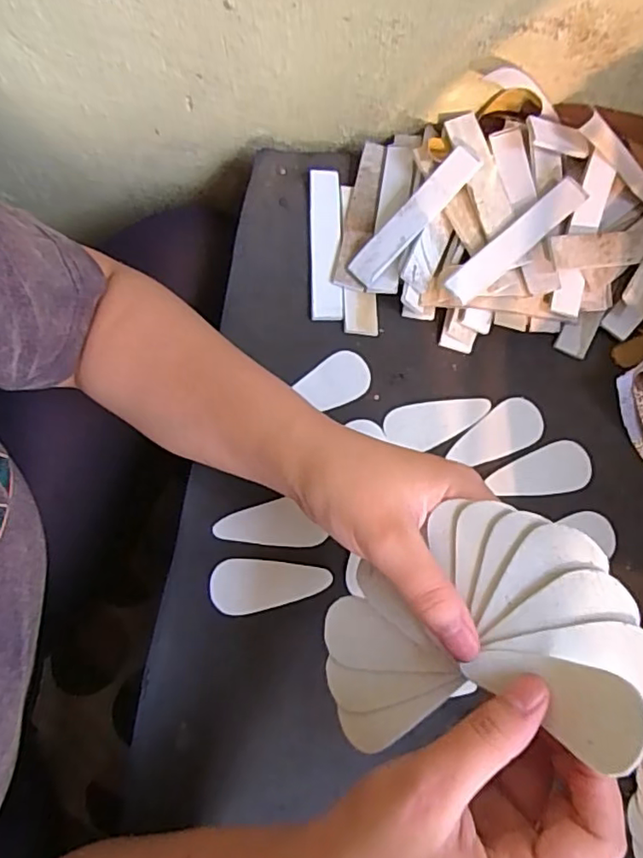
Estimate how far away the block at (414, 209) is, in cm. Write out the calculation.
Opposite edges: (471, 151), (356, 279)
Physical size ≈ 11.1 cm
Size in the image = √((471 − 356)² + (279 − 151)²) = 172 px
Focal length ≈ 590 px
Distance = focal length × physical size / size in the image = 590 × 11.1 / 172 = 38.1 cm
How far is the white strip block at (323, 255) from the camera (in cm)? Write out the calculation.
Opposite edges: (323, 170), (327, 321)
Physical size ≈ 10.1 cm
Size in the image = √((327 − 323)² + (321 − 170)²) = 151 px
Distance = focal length × physical size / size in the image = 590 × 10.1 / 151 = 39.5 cm
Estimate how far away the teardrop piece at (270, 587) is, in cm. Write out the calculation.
Opposite edges: (209, 585), (330, 585)
Physical size ≈ 7.3 cm
Size in the image = 330 − 209 = 121 px
Distance = focal length × physical size / size in the image = 590 × 7.3 / 121 = 35.6 cm
